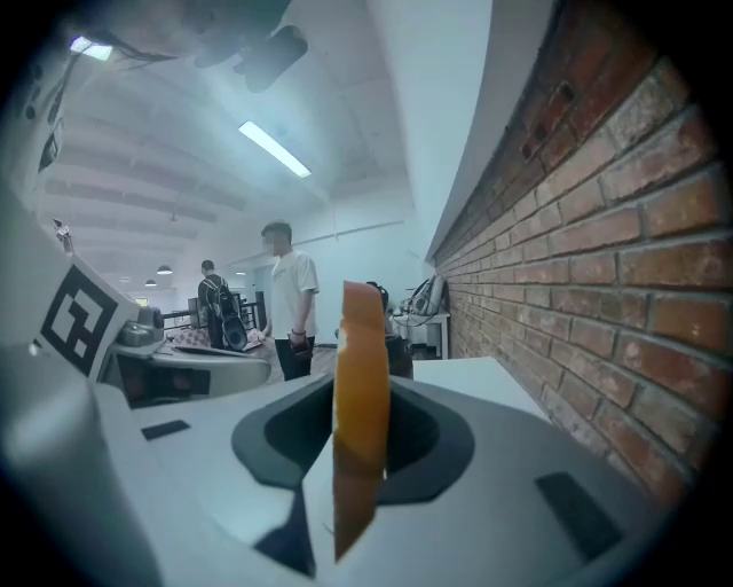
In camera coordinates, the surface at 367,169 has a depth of 274.2 centimetres.
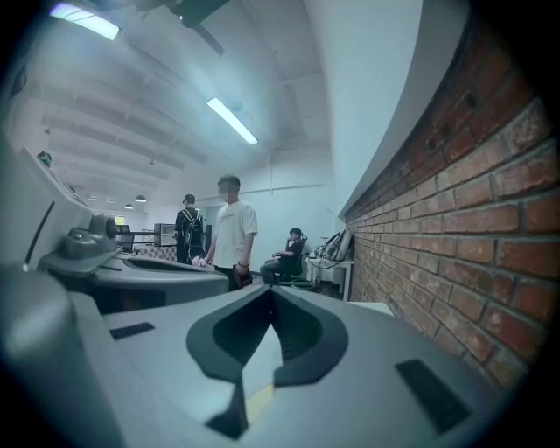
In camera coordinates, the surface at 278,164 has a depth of 314.9 centimetres.
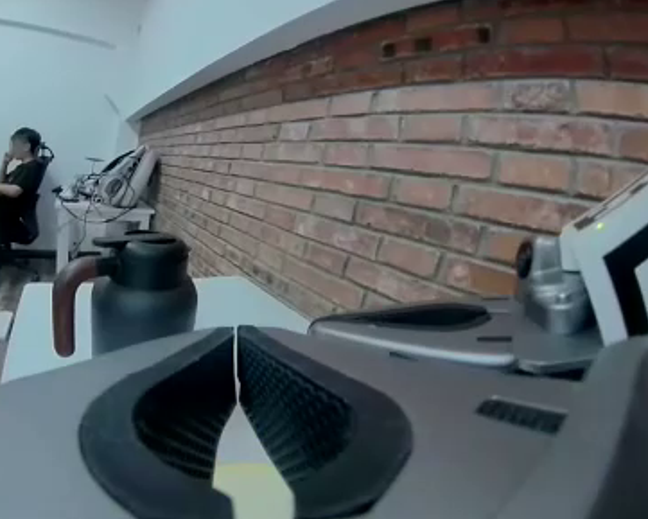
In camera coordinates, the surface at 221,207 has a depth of 94.0 centimetres.
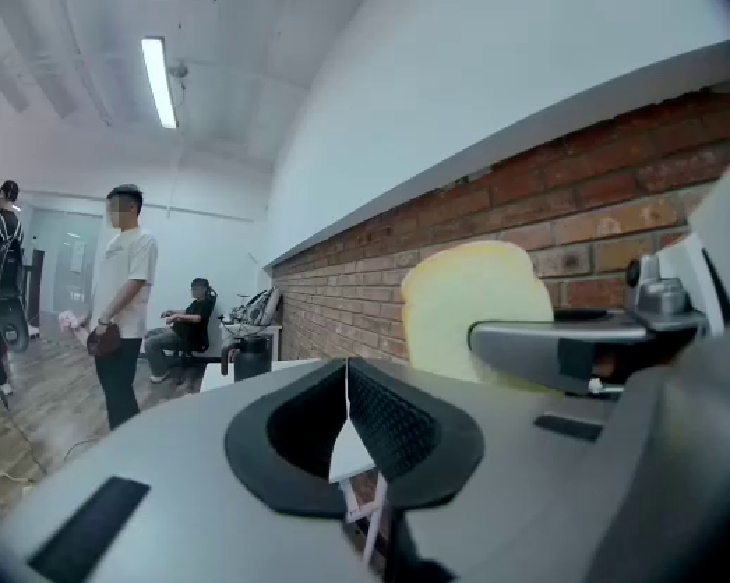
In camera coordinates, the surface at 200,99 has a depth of 137.2 centimetres.
